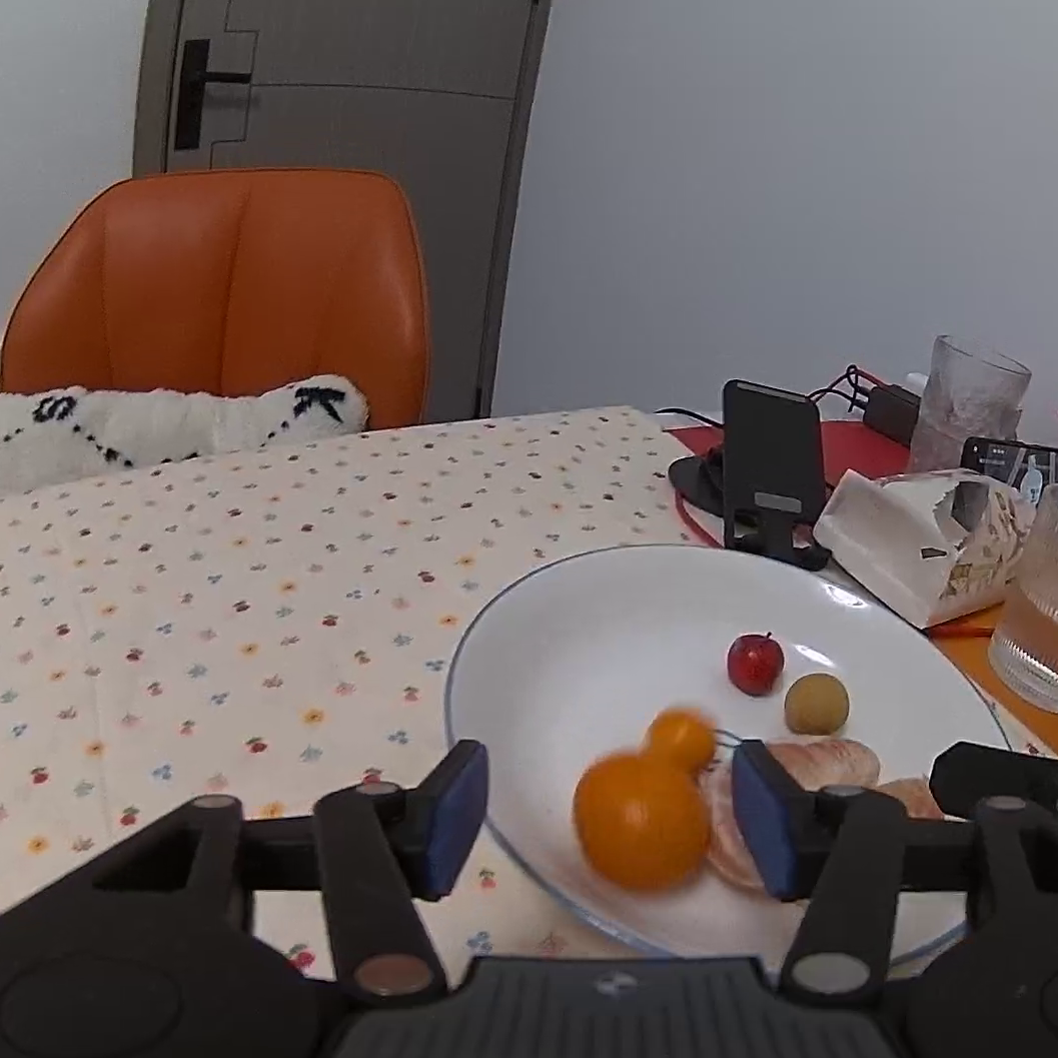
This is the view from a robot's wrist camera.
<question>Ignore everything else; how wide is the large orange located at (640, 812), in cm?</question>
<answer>4.0</answer>
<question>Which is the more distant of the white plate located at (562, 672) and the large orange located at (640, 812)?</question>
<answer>white plate</answer>
